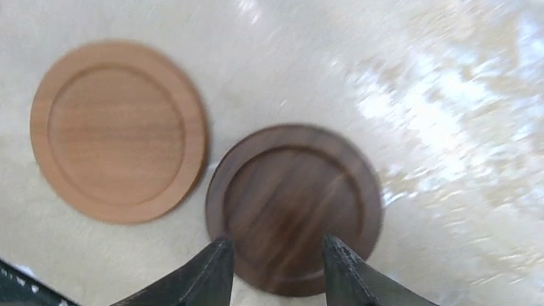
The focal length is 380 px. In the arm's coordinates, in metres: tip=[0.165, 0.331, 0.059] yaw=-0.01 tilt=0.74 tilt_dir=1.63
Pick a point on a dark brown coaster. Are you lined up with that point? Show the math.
Dark brown coaster: pixel (293, 184)
Spot straight below the gripper: (283, 223)
Error right in the image ≈ 0.005 m
Error up in the image ≈ 0.020 m
Image right, in the arm's axes = (cos(yaw), sin(yaw)) = (cos(-0.01), sin(-0.01)) = (1.000, -0.010)
Image up, in the arm's axes = (-sin(yaw), cos(yaw)) = (0.010, 1.000)
Move = error right * image right + error up * image up = 0.005 * (1.000, -0.010) + 0.020 * (0.010, 1.000) = (0.005, 0.020) m
New position = tip + move = (0.165, 0.331) + (0.005, 0.020) = (0.170, 0.351) m
Distance to move = sqrt(0.005^2 + 0.020^2) = 0.021 m
Lined up (within 0.02 m)? 0.021 >= 0.02, so no
